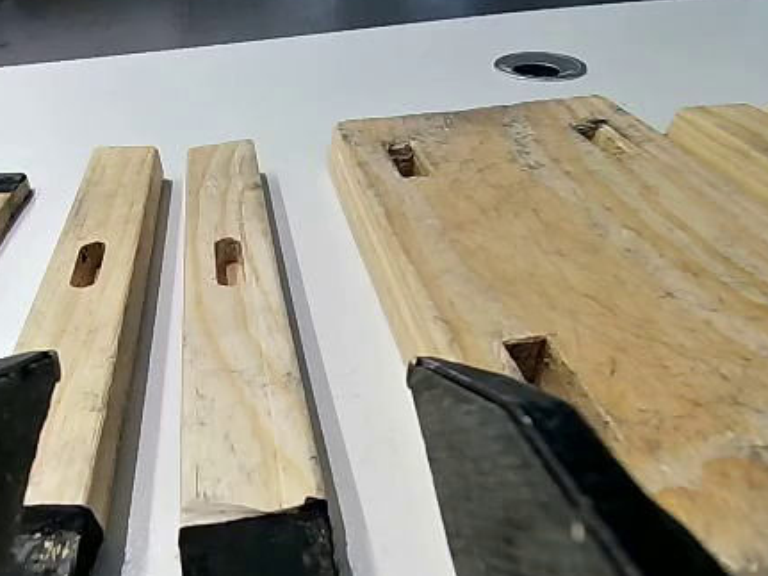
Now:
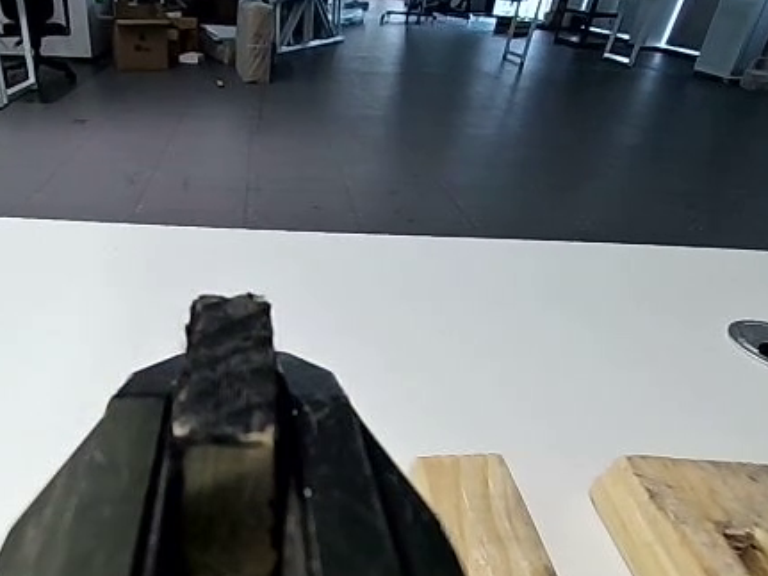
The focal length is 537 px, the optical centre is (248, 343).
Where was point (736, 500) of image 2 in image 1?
[406, 130]
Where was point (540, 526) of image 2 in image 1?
[284, 186]
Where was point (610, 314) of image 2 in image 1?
[395, 64]
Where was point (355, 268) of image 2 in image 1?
[191, 64]
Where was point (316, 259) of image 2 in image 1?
[158, 63]
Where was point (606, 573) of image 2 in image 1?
[321, 201]
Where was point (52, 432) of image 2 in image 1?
out of view
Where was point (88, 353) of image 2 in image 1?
out of view
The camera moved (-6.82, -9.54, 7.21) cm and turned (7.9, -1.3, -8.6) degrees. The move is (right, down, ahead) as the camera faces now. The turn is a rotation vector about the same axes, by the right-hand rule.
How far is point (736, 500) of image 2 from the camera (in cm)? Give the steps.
Match in image 1: (406, 130)
Lens distortion: small
Without the rotation = (406, 130) rotated by (-7.9, 1.3, 8.6) degrees = (436, 236)
Shift in x = 436 - 736 = -300 px
Pixels from centre = 436 - 248 = 188 px
Depth = (focal length * move right - pixels from centre * move ahead) / shift = (537 * (-6.82) - 188 * 7.21) / (-300) = (-3662.34 - 1355.48) / (-300) = -5017.82 / (-300) = 16.7 cm
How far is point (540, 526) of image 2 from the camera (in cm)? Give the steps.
Match in image 1: (284, 186)
Lens distortion: small
Without the rotation = (284, 186) rotated by (-7.9, 1.3, 8.6) degrees = (312, 271)
Shift in y = 271 - 526 = -255 px
Pixels from centre = 271 - 343 = -72 px
Depth = (focal length * move down - pixels from centre * move ahead) / shift = (537 * (-9.54) - (-72) * 7.21) / (-255) = (-5122.98 - (-519.12)) / (-255) = -4603.86 / (-255) = 18.1 cm
